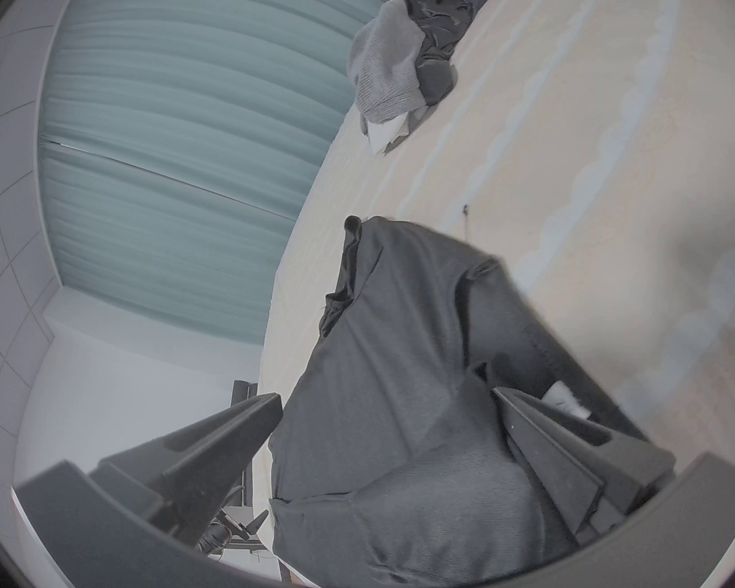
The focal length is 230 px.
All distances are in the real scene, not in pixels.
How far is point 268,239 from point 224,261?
448mm

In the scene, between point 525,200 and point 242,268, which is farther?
point 242,268

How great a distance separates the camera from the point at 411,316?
6.77 inches

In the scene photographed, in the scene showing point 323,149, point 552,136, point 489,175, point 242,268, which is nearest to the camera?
point 552,136

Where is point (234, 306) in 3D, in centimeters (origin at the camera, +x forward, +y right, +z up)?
(210.6, -130.6, -13.7)

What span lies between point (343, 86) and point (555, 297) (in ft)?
5.098

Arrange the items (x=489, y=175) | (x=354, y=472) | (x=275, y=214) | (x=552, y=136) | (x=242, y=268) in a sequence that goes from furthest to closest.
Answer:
1. (x=242, y=268)
2. (x=275, y=214)
3. (x=354, y=472)
4. (x=489, y=175)
5. (x=552, y=136)

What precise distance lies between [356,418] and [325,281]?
0.260 metres

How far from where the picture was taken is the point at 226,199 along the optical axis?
138.0 centimetres

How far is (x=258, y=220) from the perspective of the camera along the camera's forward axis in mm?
1540

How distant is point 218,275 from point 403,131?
205.4 centimetres

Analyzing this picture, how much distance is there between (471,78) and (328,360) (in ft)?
1.233

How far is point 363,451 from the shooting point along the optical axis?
0.614ft

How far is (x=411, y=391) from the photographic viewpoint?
156mm

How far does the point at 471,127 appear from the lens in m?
0.162

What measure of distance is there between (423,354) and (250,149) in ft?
5.243

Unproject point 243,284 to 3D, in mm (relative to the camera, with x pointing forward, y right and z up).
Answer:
(1936, -1111, 71)

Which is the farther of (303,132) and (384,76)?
(303,132)

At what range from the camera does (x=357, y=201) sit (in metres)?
0.376

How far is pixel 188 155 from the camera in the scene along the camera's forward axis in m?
1.109

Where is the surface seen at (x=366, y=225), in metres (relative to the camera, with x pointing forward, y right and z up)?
(0.290, -0.001, 0.087)

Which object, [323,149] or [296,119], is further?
[323,149]

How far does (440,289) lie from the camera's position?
0.490 ft
